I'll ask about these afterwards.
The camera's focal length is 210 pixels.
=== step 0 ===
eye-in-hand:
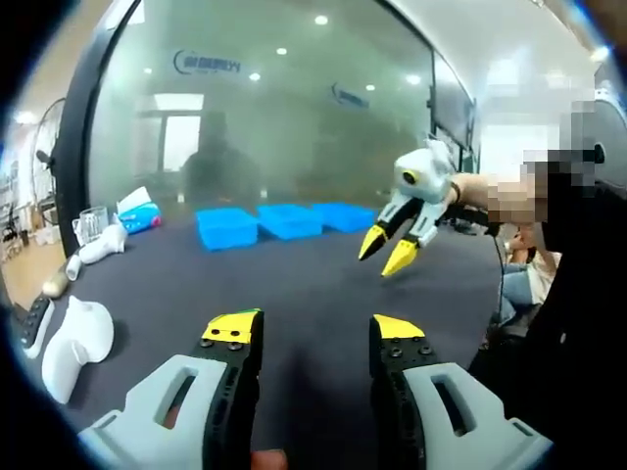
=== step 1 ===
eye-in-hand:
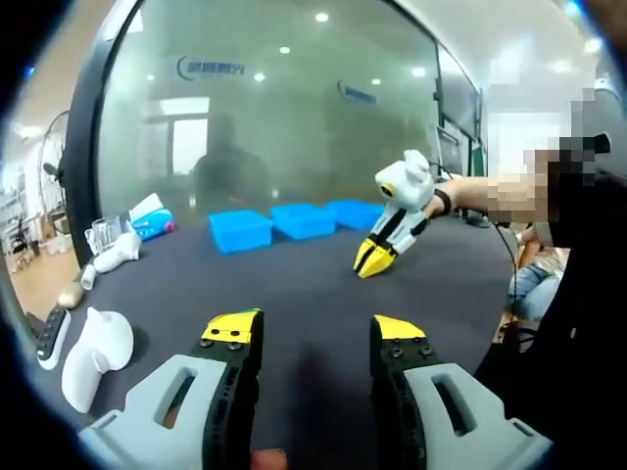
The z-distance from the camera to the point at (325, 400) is 0.119 metres.
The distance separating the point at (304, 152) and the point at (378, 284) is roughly 0.598 metres.
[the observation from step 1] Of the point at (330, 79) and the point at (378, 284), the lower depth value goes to the point at (378, 284).
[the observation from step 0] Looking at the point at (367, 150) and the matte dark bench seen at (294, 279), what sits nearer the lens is the matte dark bench seen at (294, 279).
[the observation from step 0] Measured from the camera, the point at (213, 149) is 0.561 metres away.
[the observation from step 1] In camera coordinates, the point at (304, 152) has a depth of 0.739 metres.
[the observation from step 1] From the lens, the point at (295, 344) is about 0.180 metres away.
